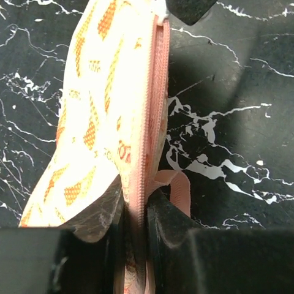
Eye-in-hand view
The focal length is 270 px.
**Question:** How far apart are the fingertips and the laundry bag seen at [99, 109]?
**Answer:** 1.8 inches

